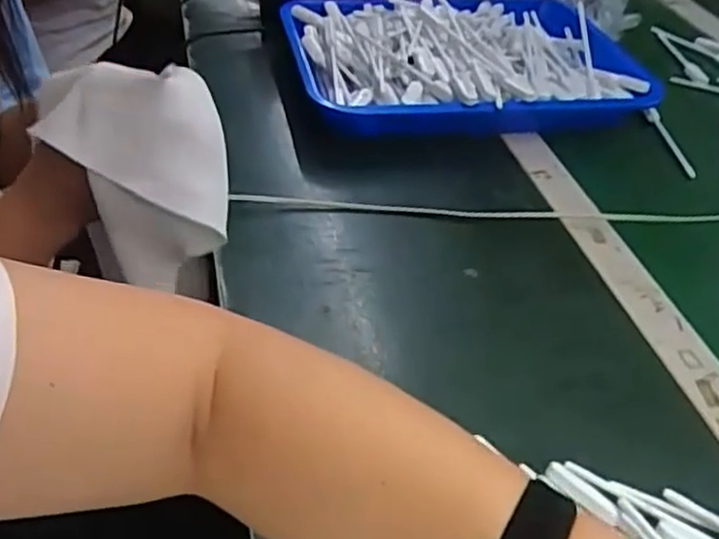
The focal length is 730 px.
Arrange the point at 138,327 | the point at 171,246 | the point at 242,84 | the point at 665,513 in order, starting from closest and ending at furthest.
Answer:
the point at 138,327 → the point at 665,513 → the point at 171,246 → the point at 242,84

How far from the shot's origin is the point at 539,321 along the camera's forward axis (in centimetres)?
54.3

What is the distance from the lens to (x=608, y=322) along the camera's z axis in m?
0.538

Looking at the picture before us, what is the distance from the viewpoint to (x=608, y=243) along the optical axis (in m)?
0.616

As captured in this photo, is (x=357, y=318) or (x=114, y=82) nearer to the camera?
(x=114, y=82)

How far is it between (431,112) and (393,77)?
0.253ft

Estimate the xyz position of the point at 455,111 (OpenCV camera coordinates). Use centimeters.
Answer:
(8.9, -14.8, 68.3)

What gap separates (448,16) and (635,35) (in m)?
0.390

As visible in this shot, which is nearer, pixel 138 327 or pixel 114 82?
pixel 138 327

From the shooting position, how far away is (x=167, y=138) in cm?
47.0

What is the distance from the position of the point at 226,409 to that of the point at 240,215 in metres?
0.331

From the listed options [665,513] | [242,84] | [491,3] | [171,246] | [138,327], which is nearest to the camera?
[138,327]

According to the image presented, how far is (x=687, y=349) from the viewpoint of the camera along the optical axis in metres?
0.540

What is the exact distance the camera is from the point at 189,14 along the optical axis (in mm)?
932

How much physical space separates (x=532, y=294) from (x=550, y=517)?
11.68 inches

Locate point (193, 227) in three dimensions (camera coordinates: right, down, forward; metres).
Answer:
(-0.112, -0.028, 0.488)

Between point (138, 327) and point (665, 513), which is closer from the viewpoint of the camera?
point (138, 327)

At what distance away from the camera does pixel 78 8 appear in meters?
1.186

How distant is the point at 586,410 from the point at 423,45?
1.392 feet

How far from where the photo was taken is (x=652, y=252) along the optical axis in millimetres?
632

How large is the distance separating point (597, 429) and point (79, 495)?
0.321 meters

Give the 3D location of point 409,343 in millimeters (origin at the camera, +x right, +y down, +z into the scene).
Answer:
(35, 52, 525)

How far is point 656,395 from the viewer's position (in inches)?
19.63
